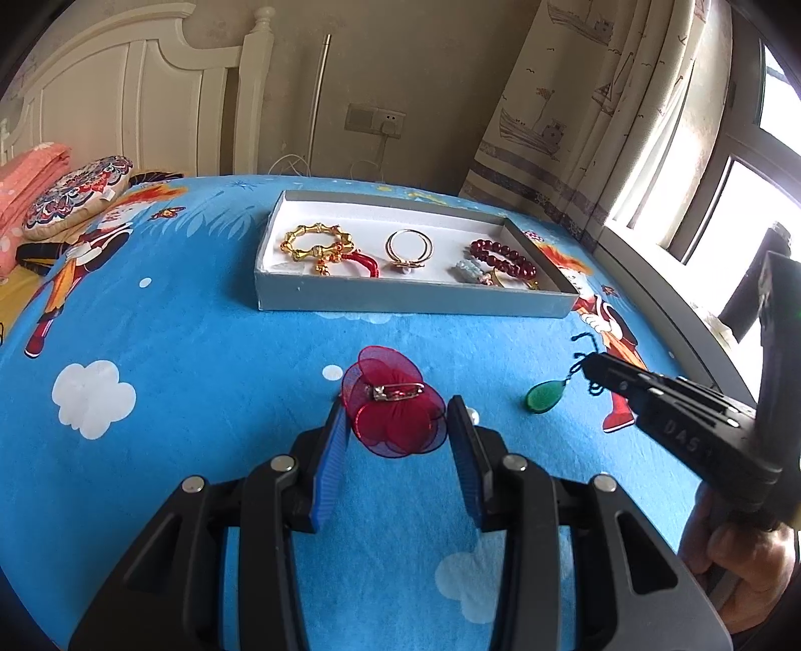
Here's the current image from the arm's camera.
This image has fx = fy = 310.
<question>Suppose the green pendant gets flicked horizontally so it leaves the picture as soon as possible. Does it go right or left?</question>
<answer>Right</answer>
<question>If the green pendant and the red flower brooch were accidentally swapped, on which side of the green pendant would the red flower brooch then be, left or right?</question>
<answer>Right</answer>
